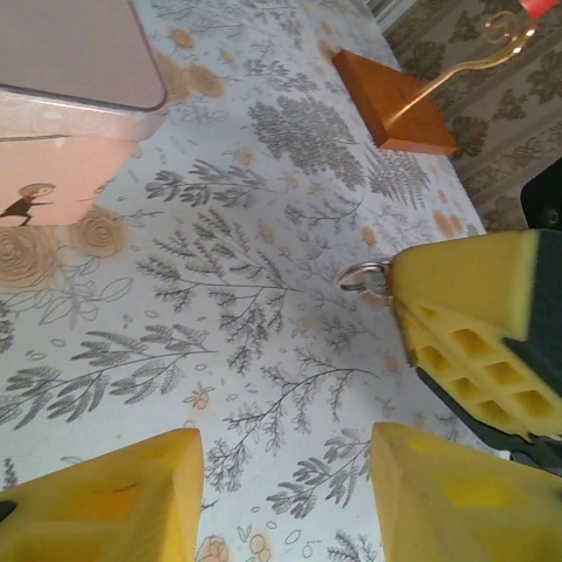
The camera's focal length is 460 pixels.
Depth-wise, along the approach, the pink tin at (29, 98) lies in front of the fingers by 7.4 cm.
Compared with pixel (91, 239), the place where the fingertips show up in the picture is lower.
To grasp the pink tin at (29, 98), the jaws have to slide left.
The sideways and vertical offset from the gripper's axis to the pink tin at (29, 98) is 7.6 cm left and 6.2 cm up.
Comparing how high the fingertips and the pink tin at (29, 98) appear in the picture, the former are lower.
